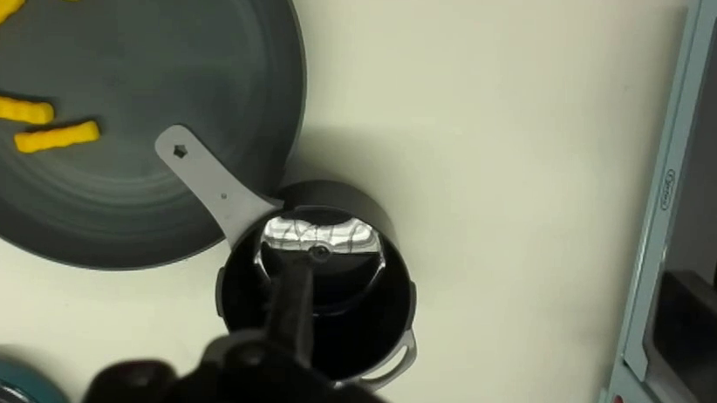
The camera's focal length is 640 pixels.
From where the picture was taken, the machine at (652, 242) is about 16.5 inches away.
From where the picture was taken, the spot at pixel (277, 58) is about 15.9 inches away.
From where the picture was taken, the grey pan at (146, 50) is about 16.2 inches away.
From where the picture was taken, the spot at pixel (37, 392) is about 18.2 inches away.
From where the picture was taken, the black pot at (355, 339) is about 16.8 inches away.
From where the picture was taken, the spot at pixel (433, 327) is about 18.9 inches away.
